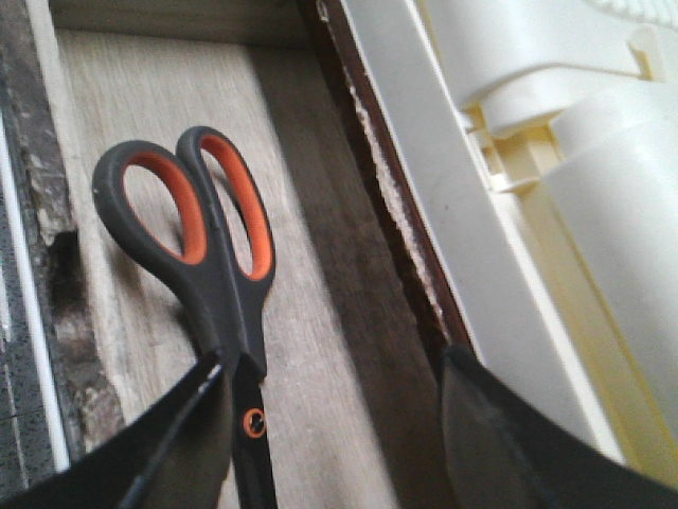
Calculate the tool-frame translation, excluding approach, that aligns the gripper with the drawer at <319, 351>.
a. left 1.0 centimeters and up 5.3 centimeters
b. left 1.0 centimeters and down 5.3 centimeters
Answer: b
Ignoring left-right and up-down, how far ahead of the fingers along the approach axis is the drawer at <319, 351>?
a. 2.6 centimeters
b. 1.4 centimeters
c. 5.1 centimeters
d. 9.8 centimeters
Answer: d
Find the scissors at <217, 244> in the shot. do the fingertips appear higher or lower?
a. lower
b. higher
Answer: a
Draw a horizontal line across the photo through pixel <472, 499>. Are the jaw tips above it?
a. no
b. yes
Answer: b
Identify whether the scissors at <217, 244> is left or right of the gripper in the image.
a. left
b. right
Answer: a
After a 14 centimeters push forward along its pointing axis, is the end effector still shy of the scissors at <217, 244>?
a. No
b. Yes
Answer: a
